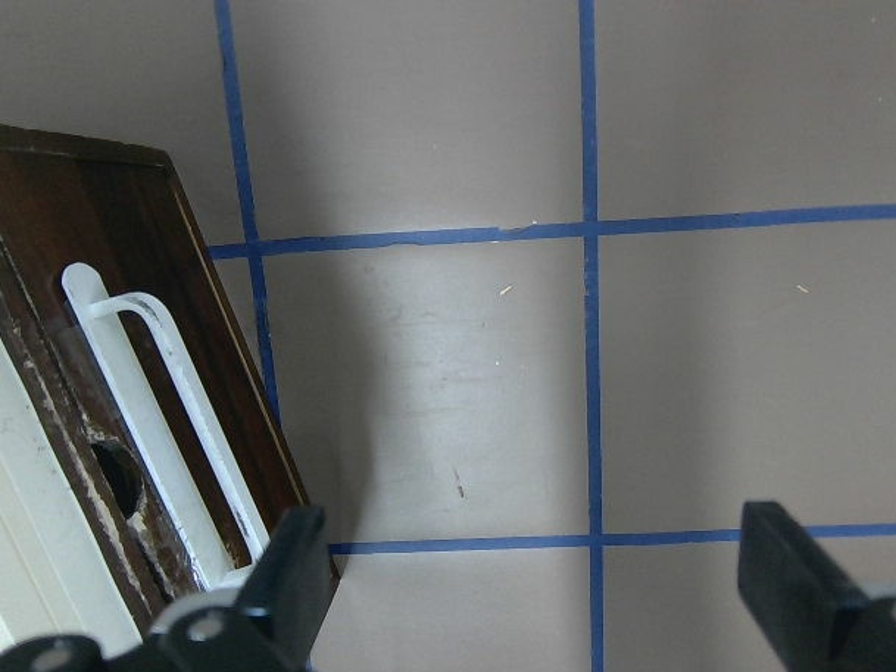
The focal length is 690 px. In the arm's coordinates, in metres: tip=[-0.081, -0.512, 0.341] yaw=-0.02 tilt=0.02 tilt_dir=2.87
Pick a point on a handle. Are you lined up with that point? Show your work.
Handle: pixel (96, 308)
Spot straight below the gripper: (520, 311)
Gap right in the picture ≈ -0.205 m
Gap up in the picture ≈ 0.029 m
Picture right, in the arm's axes = (cos(yaw), sin(yaw)) = (cos(-0.02), sin(-0.02)) = (1.000, -0.020)
Picture up, in the arm's axes = (-sin(yaw), cos(yaw)) = (0.020, 1.000)
Move = gap right × picture right + gap up × picture up = -0.205 × (1.000, -0.020) + 0.029 × (0.020, 1.000) = (-0.204, 0.033) m
Goal = tip + move = (-0.081, -0.512) + (-0.204, 0.033) = (-0.285, -0.479) m
Length of the move = √((-0.204)² + 0.033²) = 0.207 m
Lined up (within 0.02 m)? 0.207 ≥ 0.02, so no
